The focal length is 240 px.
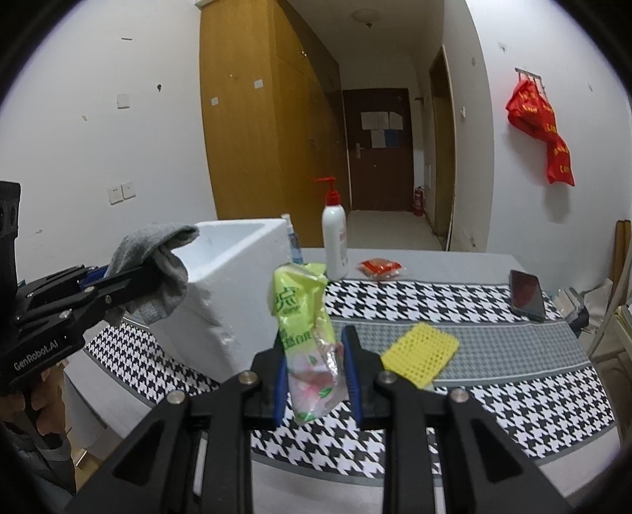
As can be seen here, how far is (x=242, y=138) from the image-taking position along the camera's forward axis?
1394mm

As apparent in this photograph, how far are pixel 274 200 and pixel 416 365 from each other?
147.4cm

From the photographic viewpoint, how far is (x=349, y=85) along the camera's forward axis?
9.842 feet

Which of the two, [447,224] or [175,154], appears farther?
[447,224]

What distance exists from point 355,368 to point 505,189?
1442mm

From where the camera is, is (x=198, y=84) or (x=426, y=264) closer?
(x=426, y=264)

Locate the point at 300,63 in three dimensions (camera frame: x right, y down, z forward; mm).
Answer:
(-136, -1771, 1524)

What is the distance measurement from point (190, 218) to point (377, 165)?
3.05m

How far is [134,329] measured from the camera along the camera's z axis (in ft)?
1.24

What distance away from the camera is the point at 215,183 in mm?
1604

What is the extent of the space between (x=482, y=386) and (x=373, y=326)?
7.34 inches

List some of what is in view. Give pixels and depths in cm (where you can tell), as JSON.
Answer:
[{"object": "houndstooth tablecloth", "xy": [514, 399]}, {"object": "white pump bottle", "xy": [335, 241], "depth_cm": 44.7}, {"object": "yellow sponge", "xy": [422, 356], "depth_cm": 26.1}, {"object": "dark phone", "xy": [527, 294]}, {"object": "small red sachet", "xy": [381, 267], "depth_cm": 46.8}]

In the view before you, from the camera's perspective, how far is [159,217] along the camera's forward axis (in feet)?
3.92

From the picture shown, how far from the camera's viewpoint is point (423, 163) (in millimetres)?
3250

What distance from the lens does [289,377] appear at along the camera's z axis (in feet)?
0.31

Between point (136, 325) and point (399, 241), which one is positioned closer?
point (136, 325)

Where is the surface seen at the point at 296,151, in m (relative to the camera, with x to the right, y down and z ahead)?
(-0.152, -0.871, 1.646)

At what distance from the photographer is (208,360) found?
24.8cm
